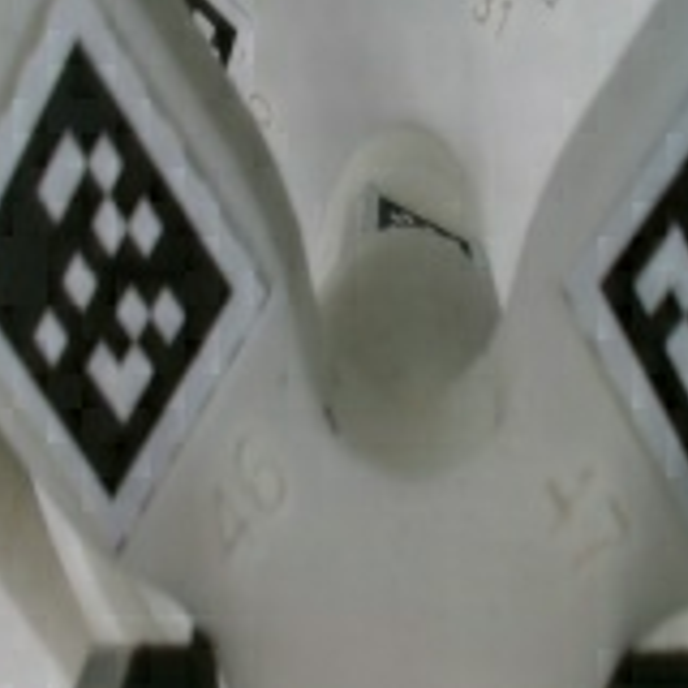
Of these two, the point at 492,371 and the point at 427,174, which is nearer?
the point at 492,371

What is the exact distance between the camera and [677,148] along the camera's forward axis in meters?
0.06

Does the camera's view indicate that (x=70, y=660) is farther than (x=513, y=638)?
Yes

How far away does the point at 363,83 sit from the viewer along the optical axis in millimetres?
170

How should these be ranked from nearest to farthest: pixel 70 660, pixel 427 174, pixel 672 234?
pixel 672 234 < pixel 427 174 < pixel 70 660

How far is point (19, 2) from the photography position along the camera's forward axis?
65mm

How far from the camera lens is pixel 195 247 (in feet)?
0.23

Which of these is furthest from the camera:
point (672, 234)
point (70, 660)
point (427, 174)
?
point (70, 660)

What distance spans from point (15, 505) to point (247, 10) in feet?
0.33

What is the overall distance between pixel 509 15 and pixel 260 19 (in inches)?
2.41

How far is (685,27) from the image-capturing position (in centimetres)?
6.3

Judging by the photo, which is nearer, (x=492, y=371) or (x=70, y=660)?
(x=492, y=371)

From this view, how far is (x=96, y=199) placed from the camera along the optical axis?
0.224 ft

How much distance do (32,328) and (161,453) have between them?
0.59 inches

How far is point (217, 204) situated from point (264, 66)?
10.8cm

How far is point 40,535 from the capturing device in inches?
7.57

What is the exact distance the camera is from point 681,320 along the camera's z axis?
6.6 centimetres

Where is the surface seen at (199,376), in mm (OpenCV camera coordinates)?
(-15, 2, 71)

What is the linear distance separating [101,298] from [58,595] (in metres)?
0.14

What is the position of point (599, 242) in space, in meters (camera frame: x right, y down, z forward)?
(0.025, -0.006, 0.065)

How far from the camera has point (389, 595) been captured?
75 millimetres

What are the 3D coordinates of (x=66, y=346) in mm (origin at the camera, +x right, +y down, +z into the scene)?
(-29, 0, 72)
